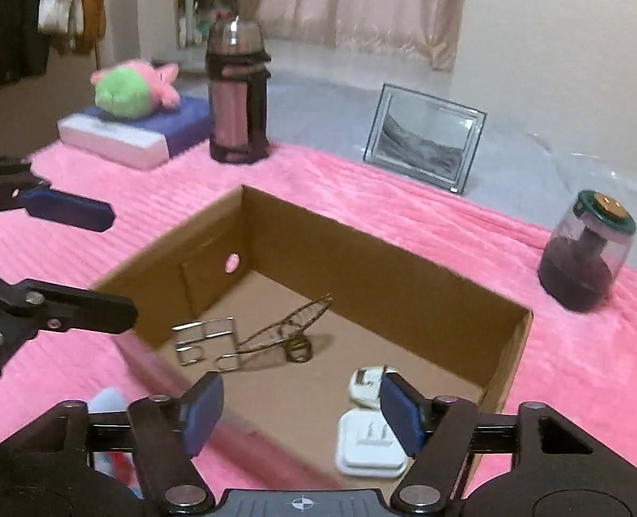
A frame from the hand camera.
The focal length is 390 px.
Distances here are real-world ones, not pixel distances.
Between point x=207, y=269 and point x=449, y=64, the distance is 174.4 centimeters.
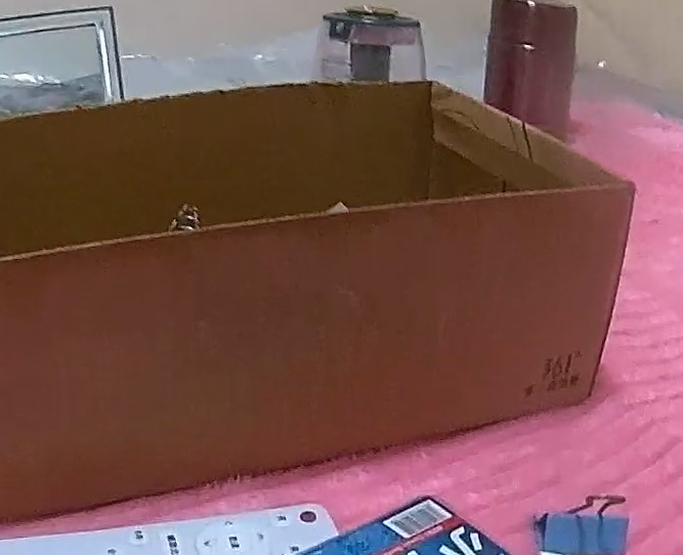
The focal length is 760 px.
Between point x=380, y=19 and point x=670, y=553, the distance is 59.7 centimeters.
